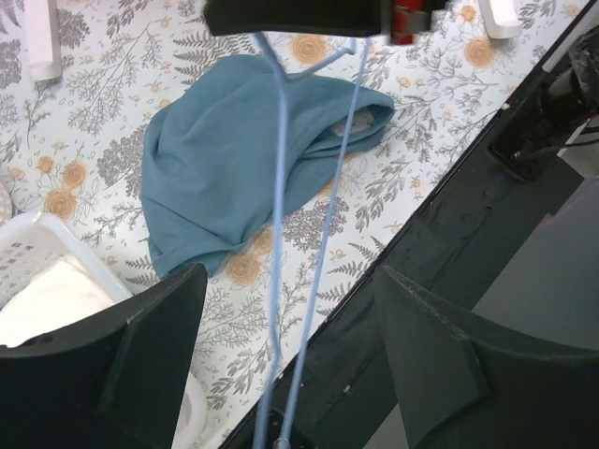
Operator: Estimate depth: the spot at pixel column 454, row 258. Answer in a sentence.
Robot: The spot at pixel column 454, row 258 is at a depth of 44.0 cm.
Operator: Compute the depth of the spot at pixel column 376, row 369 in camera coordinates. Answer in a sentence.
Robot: The spot at pixel column 376, row 369 is at a depth of 42.7 cm.
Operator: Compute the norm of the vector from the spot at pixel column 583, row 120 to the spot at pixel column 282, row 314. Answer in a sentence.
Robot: The spot at pixel column 282, row 314 lies at a distance from the spot at pixel column 583, row 120 of about 42.1 cm.
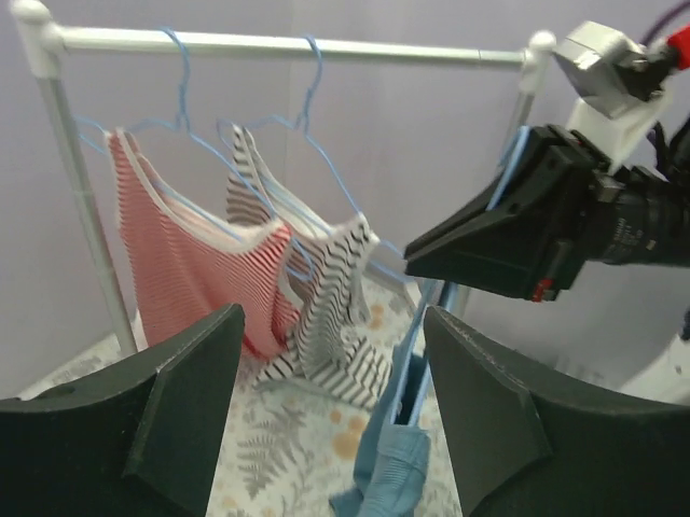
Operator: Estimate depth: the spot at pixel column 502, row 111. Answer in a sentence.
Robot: The spot at pixel column 502, row 111 is at a depth of 69.5 cm.
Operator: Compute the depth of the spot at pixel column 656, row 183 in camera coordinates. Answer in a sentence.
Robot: The spot at pixel column 656, row 183 is at a depth of 25.7 cm.
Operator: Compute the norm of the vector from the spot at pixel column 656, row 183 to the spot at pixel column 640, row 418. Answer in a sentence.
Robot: The spot at pixel column 640, row 418 lies at a distance from the spot at pixel column 656, row 183 of about 27.7 cm.
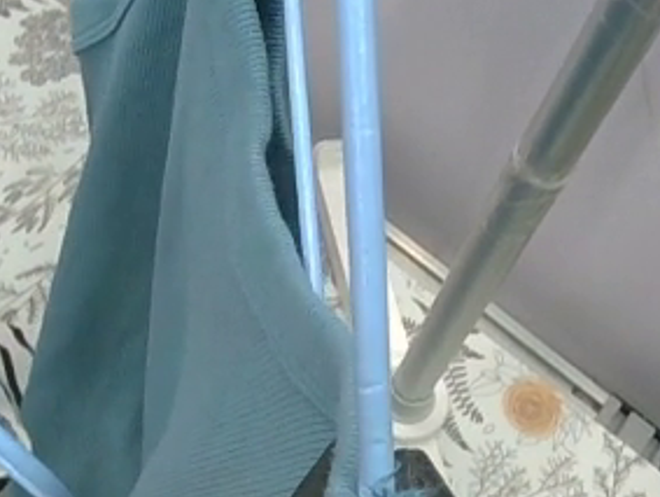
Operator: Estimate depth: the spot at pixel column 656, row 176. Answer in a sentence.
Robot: The spot at pixel column 656, row 176 is at a depth of 50.2 cm.
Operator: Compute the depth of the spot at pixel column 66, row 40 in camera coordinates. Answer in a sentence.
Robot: The spot at pixel column 66, row 40 is at a depth of 65.4 cm.
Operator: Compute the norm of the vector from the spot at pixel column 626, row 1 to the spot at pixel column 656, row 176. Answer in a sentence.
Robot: The spot at pixel column 656, row 176 lies at a distance from the spot at pixel column 626, row 1 of about 24.9 cm.
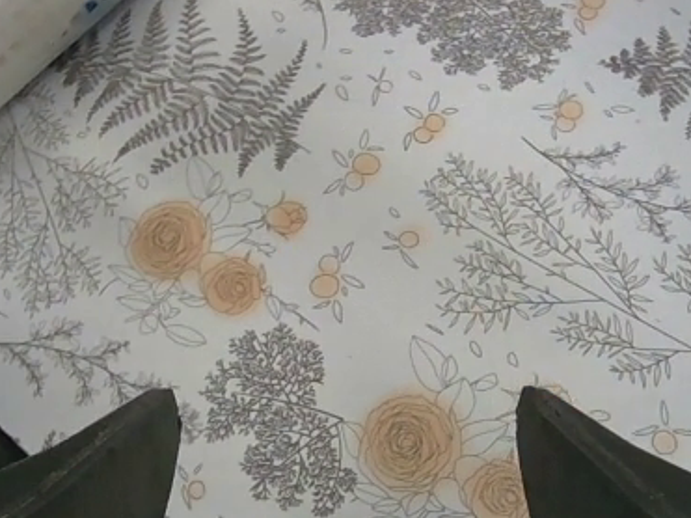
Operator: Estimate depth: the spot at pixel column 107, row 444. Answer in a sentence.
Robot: The spot at pixel column 107, row 444 is at a depth of 10.8 cm.
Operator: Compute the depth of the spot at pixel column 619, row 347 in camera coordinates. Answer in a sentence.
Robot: The spot at pixel column 619, row 347 is at a depth of 28.9 cm.
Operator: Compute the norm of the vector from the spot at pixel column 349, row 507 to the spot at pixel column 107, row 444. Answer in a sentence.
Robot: The spot at pixel column 107, row 444 lies at a distance from the spot at pixel column 349, row 507 of about 19.4 cm.
